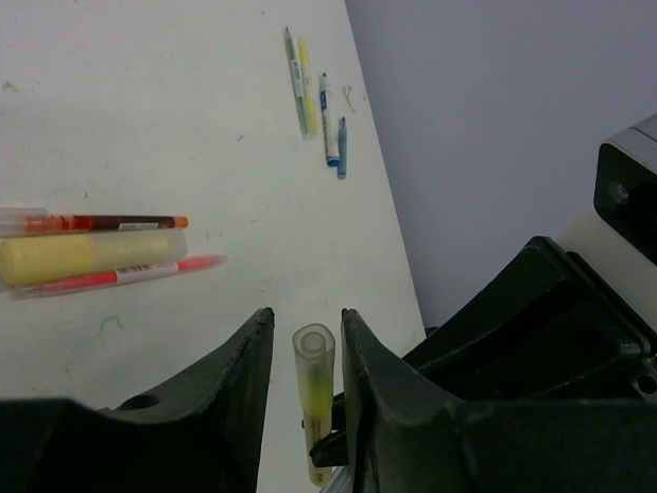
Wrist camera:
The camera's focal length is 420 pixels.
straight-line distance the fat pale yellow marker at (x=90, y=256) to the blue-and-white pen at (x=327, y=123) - 38.9 centimeters
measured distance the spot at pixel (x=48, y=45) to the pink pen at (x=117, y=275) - 15.0 centimeters
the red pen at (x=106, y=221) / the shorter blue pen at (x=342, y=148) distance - 38.1 centimeters
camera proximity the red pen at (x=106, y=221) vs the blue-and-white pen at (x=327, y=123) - the red pen
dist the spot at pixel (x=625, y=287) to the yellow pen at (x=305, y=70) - 47.3 centimeters
